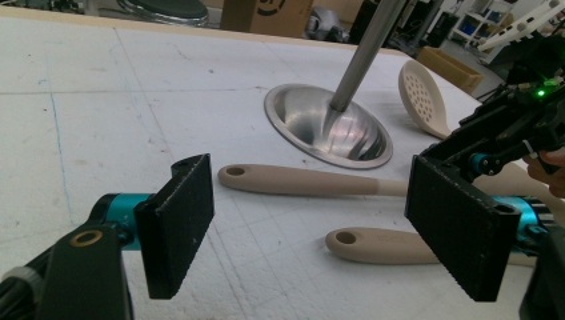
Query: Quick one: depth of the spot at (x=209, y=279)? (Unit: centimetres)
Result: Approximately 15.5 cm.
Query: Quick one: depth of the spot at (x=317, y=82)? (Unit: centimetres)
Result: Approximately 39.4 cm.
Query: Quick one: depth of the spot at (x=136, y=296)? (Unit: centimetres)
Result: Approximately 13.7 cm.
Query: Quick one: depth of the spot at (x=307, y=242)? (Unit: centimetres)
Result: Approximately 19.3 cm.
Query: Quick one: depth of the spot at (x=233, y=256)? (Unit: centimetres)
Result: Approximately 16.8 cm.
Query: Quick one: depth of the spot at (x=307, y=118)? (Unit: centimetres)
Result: Approximately 30.2 cm.
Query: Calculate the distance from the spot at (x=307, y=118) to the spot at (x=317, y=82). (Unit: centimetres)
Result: Approximately 11.4 cm.
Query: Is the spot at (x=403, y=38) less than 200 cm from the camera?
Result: No.
